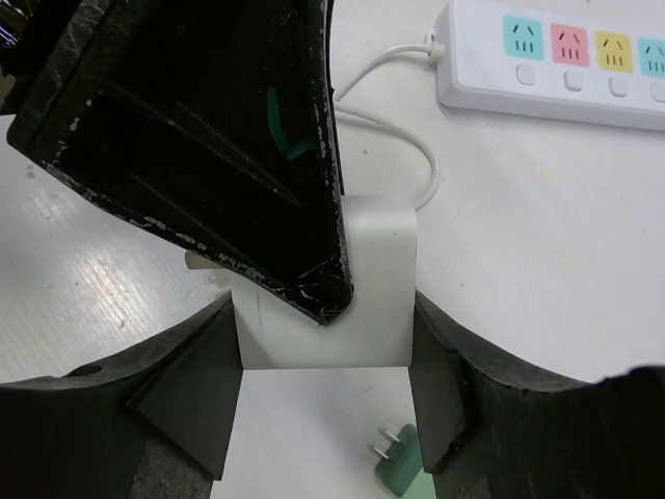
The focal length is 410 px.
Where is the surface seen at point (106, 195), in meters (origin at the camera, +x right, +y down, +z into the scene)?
(-0.051, -0.011, 0.087)

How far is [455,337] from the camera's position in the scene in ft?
0.32

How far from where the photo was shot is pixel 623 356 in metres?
0.33

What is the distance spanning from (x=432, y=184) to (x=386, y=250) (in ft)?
0.67

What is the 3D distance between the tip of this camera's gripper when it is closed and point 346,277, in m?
0.04

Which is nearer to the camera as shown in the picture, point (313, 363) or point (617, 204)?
point (313, 363)

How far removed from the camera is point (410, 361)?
5.17 inches

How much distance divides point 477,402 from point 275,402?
22.2cm

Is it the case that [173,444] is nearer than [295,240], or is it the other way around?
[173,444]

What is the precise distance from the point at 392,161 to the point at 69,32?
0.838ft

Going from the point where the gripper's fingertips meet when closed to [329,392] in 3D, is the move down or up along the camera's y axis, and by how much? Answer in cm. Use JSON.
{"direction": "down", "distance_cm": 7.9}

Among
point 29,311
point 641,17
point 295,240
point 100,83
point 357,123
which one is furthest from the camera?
point 641,17

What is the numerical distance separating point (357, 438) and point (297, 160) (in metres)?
0.23

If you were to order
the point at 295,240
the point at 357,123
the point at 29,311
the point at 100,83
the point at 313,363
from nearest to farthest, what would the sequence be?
the point at 100,83 → the point at 295,240 → the point at 313,363 → the point at 29,311 → the point at 357,123

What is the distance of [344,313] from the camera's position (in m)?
0.12

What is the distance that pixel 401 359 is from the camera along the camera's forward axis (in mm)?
131

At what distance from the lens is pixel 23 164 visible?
258mm

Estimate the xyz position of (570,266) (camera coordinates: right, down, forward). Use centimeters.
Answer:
(18.6, 1.6, 32.8)

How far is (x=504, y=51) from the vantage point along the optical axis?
0.31m

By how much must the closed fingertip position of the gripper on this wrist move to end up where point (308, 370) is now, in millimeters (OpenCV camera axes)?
(-17, 65, 126)

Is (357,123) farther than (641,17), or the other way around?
(641,17)

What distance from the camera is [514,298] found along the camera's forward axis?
31.3cm

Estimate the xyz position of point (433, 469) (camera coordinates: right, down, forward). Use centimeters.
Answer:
(2.2, 5.4, 9.8)

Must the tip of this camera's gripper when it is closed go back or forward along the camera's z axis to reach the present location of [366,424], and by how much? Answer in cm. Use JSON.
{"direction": "forward", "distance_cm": 12.8}

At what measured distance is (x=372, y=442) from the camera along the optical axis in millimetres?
276

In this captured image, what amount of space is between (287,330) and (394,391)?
0.598ft

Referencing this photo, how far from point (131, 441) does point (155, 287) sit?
0.711 feet
